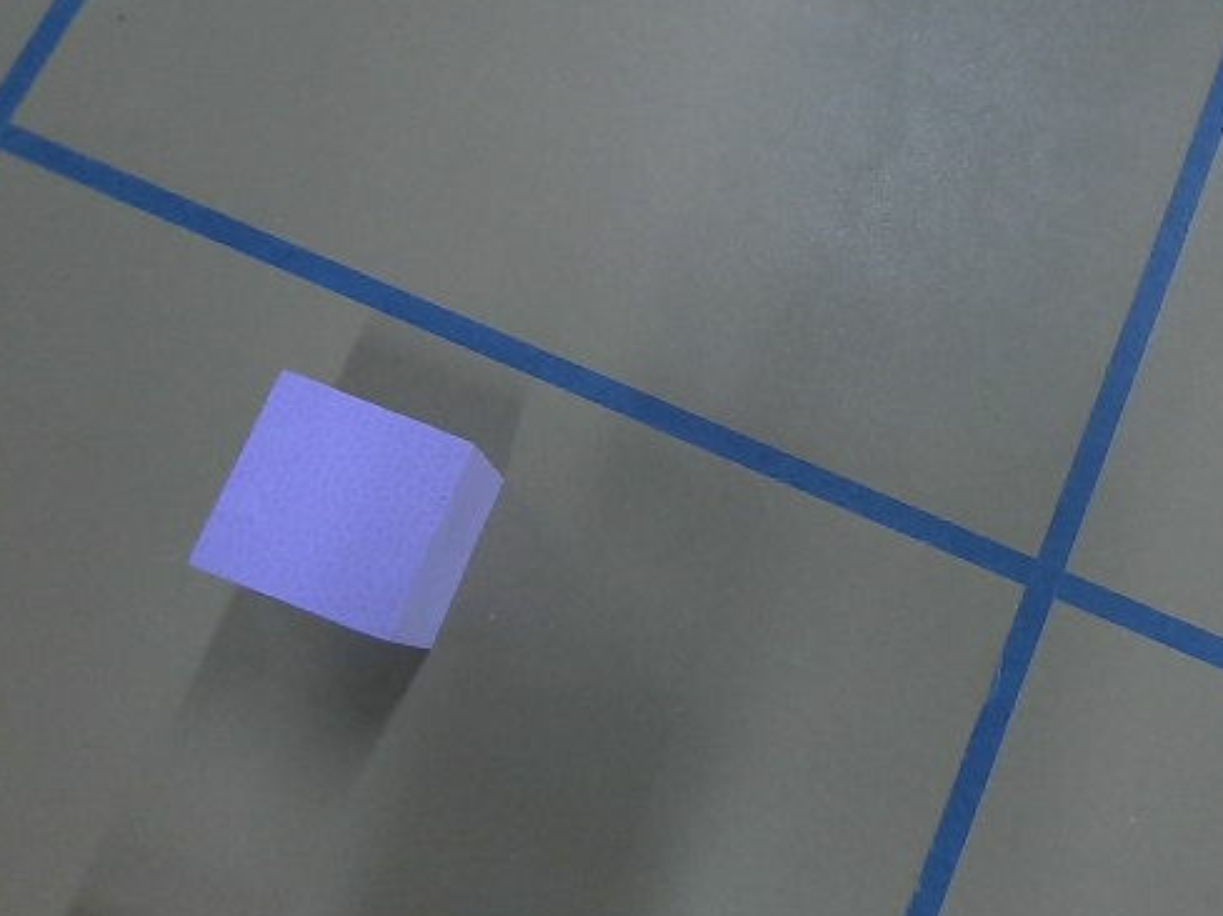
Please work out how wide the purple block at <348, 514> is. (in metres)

0.077 m.

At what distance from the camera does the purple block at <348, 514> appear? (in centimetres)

32.7 cm.

